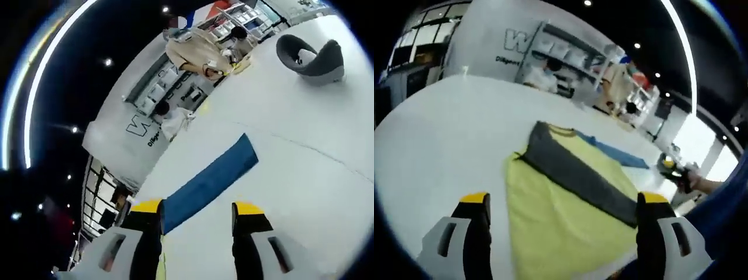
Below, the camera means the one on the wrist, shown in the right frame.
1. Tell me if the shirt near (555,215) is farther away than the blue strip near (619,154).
No.
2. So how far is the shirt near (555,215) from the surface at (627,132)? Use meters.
I'd say 1.168 meters.
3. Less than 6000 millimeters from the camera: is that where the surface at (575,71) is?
Yes.
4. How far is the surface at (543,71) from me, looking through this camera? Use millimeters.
Around 1578 millimeters.
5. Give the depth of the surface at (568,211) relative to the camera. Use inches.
It's about 7.4 inches away.
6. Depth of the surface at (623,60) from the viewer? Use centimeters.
Approximately 288.0 centimeters.
